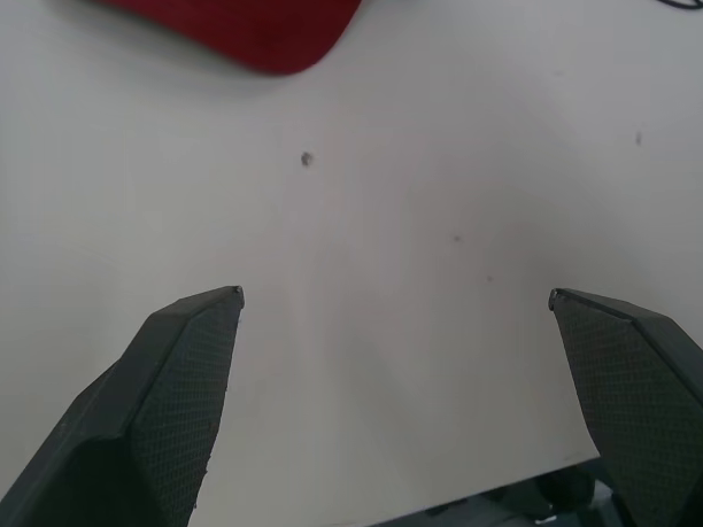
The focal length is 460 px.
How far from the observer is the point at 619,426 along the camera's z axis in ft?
0.248

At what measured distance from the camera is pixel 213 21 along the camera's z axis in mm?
243

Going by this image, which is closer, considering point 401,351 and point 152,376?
point 152,376

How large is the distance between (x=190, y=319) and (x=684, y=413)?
7.5 centimetres

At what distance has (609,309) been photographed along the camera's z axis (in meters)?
0.081

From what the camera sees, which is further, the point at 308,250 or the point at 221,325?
the point at 308,250

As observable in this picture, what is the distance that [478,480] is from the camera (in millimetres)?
176

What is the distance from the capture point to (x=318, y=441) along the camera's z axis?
0.169 metres

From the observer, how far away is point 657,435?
67mm

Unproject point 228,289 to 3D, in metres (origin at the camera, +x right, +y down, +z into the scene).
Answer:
(-0.027, 0.006, 0.098)

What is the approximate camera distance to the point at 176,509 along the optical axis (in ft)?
0.221

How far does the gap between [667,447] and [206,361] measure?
7.4 centimetres

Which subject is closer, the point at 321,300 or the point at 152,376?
the point at 152,376

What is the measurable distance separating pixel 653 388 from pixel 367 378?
0.130 metres

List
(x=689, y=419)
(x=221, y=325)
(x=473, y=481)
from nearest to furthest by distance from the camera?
(x=689, y=419) → (x=221, y=325) → (x=473, y=481)

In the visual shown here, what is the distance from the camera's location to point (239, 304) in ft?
0.336

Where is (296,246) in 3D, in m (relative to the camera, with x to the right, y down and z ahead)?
(-0.025, -0.008, 0.211)

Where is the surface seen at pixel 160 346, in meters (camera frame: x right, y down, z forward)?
(-0.029, 0.012, 0.068)

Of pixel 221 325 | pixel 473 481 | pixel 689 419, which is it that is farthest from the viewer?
pixel 473 481

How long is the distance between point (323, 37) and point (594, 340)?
0.842 ft

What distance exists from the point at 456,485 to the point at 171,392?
0.145 metres

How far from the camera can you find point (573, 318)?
0.306 feet

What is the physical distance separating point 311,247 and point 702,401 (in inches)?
6.63
